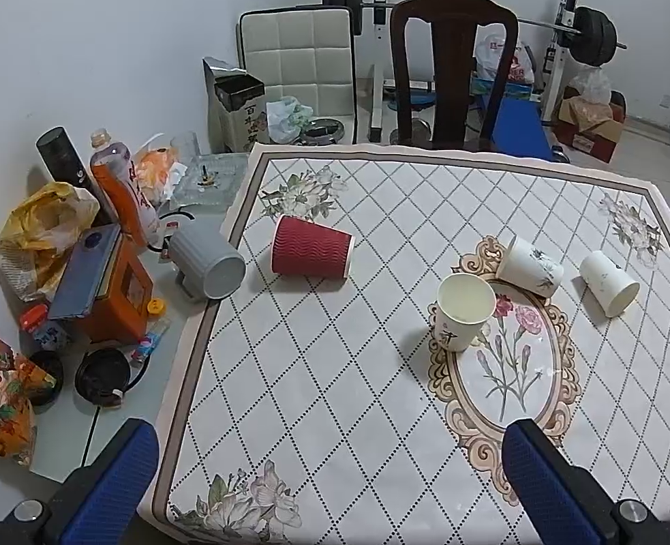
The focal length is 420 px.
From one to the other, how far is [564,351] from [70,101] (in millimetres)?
897

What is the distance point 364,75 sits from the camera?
2.395 m

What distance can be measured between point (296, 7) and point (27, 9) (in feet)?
3.500

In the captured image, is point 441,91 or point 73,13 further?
point 441,91

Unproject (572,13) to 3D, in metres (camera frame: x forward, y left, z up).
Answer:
(1.630, -1.248, 1.389)

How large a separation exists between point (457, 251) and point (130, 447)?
0.610 m

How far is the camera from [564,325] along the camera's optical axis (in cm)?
54.8

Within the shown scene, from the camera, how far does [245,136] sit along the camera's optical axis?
1.232 meters

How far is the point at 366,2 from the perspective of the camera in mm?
1895

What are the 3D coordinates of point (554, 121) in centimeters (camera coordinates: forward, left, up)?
(211.2, -129.0, 90.5)

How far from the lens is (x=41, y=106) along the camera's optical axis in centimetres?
51.8

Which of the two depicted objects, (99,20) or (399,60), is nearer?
(99,20)

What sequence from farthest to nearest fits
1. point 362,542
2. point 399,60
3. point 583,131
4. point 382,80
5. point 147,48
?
point 382,80
point 583,131
point 399,60
point 147,48
point 362,542

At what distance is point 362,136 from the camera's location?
85.07 inches

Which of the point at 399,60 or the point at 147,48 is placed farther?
the point at 399,60

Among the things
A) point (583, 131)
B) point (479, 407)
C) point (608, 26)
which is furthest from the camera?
point (583, 131)

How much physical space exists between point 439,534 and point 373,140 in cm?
199.4

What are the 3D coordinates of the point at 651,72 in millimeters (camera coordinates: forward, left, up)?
(1943, -2093, 1367)

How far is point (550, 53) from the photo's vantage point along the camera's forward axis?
1.931 meters

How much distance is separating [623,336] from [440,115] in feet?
3.391

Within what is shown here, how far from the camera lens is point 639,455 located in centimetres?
41.0

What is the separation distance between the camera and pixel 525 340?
537mm

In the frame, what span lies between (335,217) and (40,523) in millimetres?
666
